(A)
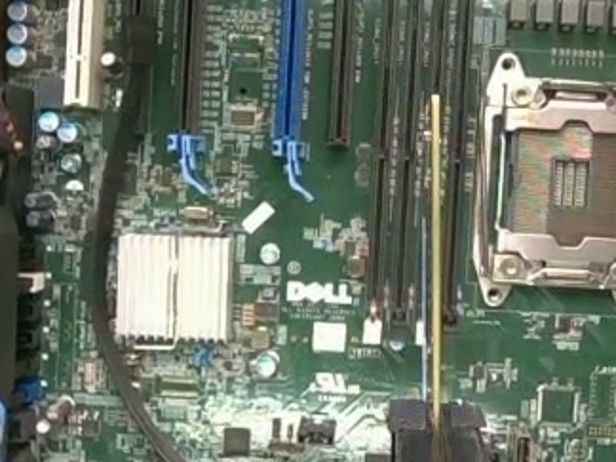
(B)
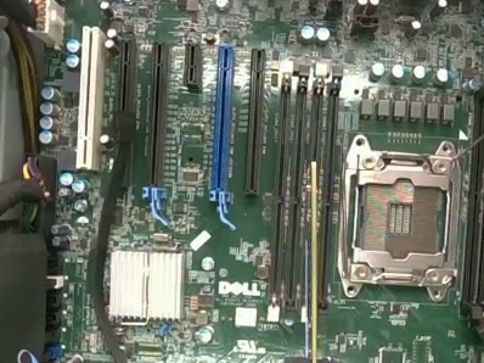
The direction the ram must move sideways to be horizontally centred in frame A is left.
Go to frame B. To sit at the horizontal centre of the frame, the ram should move left.
